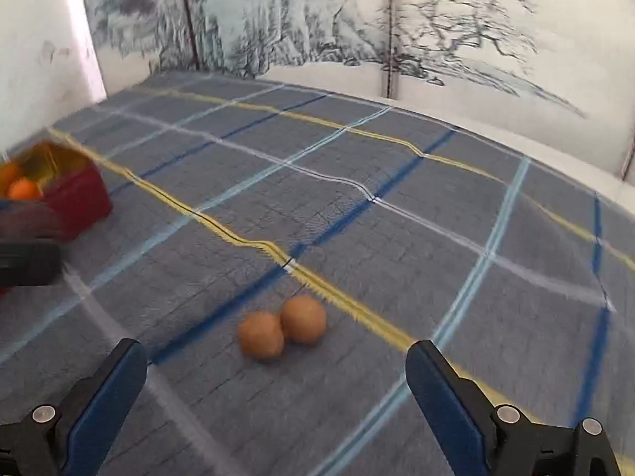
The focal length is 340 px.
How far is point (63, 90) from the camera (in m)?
0.97
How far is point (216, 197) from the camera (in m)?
0.29
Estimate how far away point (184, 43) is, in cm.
75.5
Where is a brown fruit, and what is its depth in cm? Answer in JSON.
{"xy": [302, 316], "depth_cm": 17.0}
